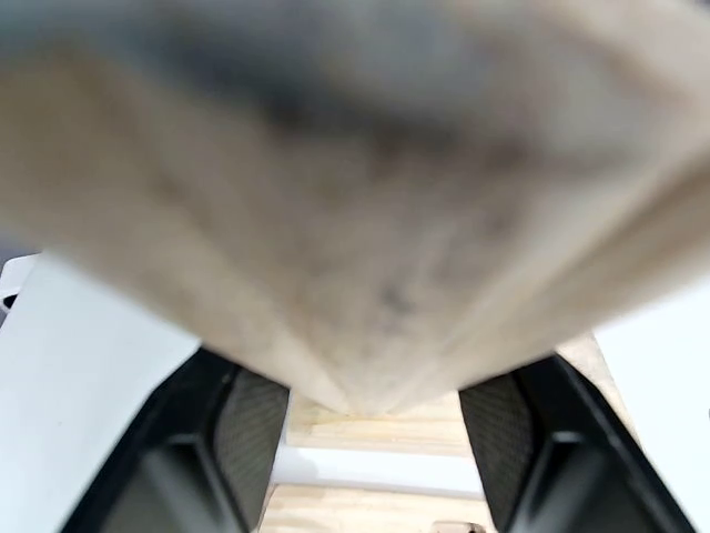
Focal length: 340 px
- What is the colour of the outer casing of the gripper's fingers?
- The outer casing of the gripper's fingers is black.
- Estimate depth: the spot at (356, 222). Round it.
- 0.06 metres
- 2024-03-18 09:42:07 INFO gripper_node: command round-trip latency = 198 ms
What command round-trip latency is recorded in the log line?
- The recorded command round-trip latency is 198 ms.
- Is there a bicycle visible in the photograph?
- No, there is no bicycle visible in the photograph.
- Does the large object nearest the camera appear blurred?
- Yes, it does.
